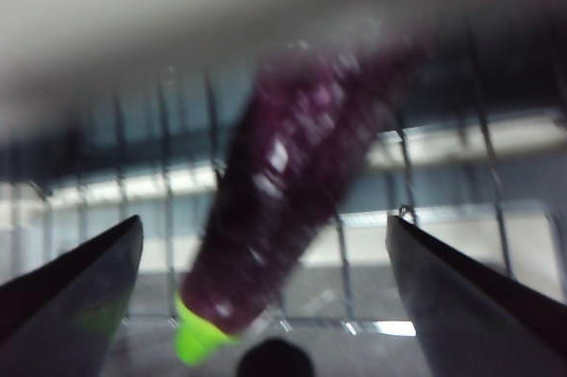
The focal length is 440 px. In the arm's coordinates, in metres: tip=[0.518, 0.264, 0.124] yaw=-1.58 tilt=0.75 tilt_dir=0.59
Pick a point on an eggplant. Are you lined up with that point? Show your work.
Eggplant: pixel (318, 108)
Where the gripper would land if it went straight down: (268, 226)
Gap right in the picture ≈ 0.025 m
Gap up in the picture ≈ 0.027 m
Picture right, in the arm's axes = (cos(yaw), sin(yaw)) = (cos(-1.58), sin(-1.58)) = (-0.009, -1.000)
Picture up, in the arm's axes = (-sin(yaw), cos(yaw)) = (1.000, -0.009)
Move = gap right × picture right + gap up × picture up = 0.025 × (-0.009, -1.000) + 0.027 × (1.000, -0.009) = (0.027, -0.025) m
New position = tip + move = (0.518, 0.264) + (0.027, -0.025) = (0.545, 0.239) m
Length of the move = √(0.027² + (-0.025)²) = 0.037 m
Lined up (within 0.02 m)? 0.037 ≥ 0.02, so no
